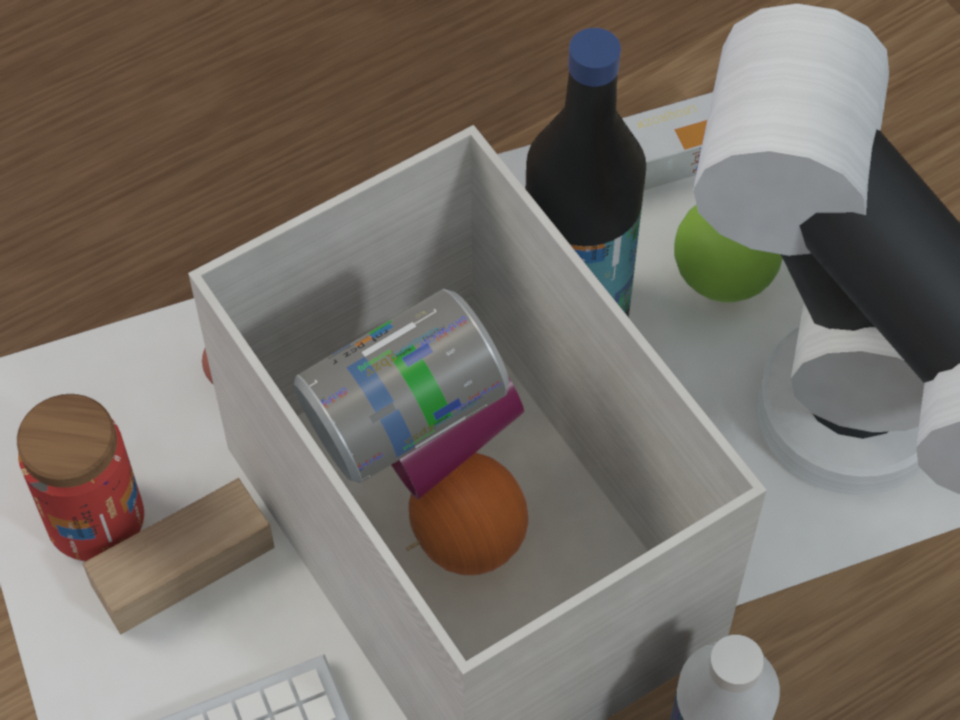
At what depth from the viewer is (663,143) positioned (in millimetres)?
1490

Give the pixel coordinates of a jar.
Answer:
(79,475)

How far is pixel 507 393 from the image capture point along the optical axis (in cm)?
127.8

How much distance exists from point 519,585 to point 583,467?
0.098 metres

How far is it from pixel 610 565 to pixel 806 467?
0.147m

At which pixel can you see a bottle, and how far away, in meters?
(727, 683), 1.168 meters

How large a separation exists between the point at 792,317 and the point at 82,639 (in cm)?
53.8

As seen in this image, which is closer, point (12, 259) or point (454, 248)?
point (454, 248)

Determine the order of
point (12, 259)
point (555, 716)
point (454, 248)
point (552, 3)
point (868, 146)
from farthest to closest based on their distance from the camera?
point (552, 3) → point (12, 259) → point (454, 248) → point (555, 716) → point (868, 146)

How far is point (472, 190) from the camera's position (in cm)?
131.6

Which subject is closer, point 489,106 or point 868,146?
point 868,146

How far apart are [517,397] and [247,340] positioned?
17.5 centimetres

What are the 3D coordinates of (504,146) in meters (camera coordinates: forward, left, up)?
(1.534, -0.018, 0.159)

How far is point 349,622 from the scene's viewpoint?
51.90 inches

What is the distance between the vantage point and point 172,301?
7.310 feet

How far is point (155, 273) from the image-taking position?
2246 mm

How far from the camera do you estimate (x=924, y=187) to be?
1147 millimetres

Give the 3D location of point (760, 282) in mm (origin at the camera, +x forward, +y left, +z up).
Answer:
(1424, -194, 54)

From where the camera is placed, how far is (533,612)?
4.397ft
